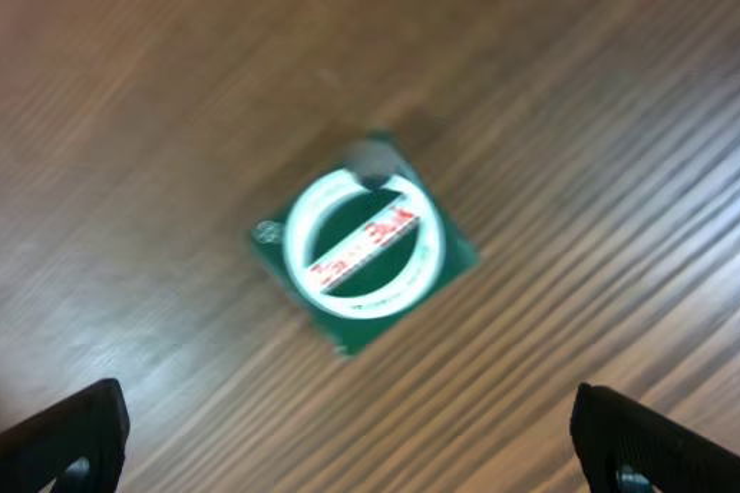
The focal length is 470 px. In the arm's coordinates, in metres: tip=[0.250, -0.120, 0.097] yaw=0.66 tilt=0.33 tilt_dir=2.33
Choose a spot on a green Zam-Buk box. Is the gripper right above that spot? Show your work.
Green Zam-Buk box: at (363, 248)
Going straight down, the gripper lands at: (369, 305)
Gap right in the image ≈ -0.002 m
Gap up in the image ≈ 0.022 m
Image right, in the arm's axes = (cos(yaw), sin(yaw)) = (cos(0.66), sin(0.66)) = (0.790, 0.613)
Image up, in the arm's axes = (-sin(yaw), cos(yaw)) = (-0.613, 0.790)
Move = gap right × image right + gap up × image up = -0.002 × (0.790, 0.613) + 0.022 × (-0.613, 0.790) = (-0.015, 0.016) m
New position = tip + move = (0.250, -0.120) + (-0.015, 0.016) = (0.235, -0.104) m
Length of the move = √((-0.015)² + 0.016²) = 0.022 m
Lined up (within 0.02 m)? 0.022 ≥ 0.02, so no
